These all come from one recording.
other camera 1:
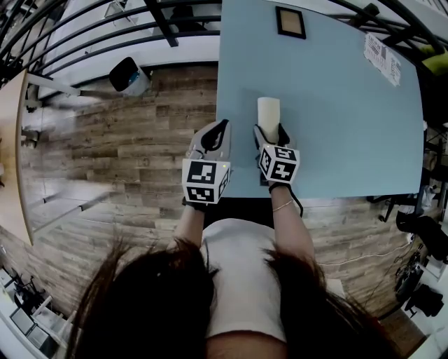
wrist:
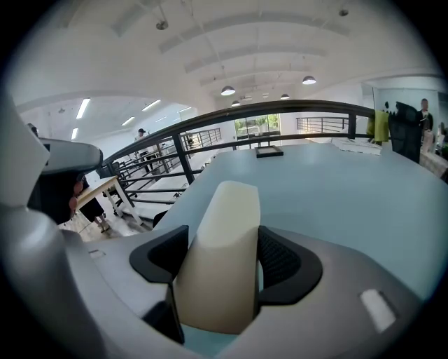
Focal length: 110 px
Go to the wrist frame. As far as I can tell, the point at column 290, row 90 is 4.14 m from the camera.
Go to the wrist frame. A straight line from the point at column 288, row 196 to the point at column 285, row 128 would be 6.66 m long.
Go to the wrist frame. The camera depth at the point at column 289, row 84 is 3.96 m.
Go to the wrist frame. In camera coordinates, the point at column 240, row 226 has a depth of 0.09 m.
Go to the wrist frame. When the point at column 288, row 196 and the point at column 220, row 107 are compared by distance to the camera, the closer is the point at column 288, row 196.
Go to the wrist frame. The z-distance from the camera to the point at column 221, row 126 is 5.95 m.
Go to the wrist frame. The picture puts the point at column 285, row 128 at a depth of 5.29 m.
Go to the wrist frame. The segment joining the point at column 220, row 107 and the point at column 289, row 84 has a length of 3.98 m.
